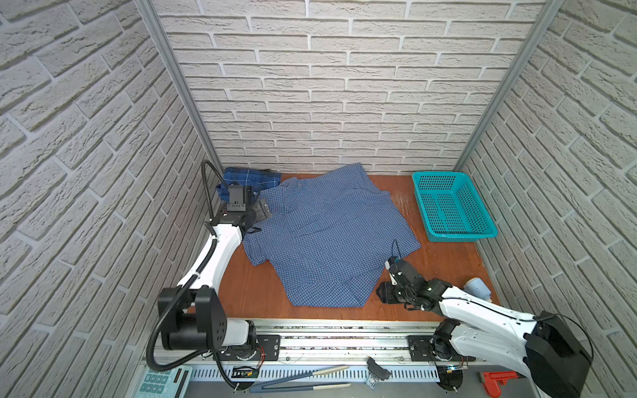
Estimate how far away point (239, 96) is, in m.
0.95
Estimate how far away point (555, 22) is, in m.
0.73
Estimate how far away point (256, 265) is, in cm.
92.3
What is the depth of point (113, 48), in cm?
61.8
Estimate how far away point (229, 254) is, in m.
0.54
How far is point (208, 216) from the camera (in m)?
1.13
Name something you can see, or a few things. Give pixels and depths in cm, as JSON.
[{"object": "long blue-handled tongs", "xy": [260, 388], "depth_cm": 67.7}, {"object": "black round foot disc", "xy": [450, 380], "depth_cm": 71.7}, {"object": "teal plastic basket", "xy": [451, 209], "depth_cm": 112.7}, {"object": "small black clip tool", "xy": [383, 374], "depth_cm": 70.5}]
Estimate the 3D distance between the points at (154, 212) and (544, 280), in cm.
124.9
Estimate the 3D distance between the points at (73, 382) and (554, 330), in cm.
101.1
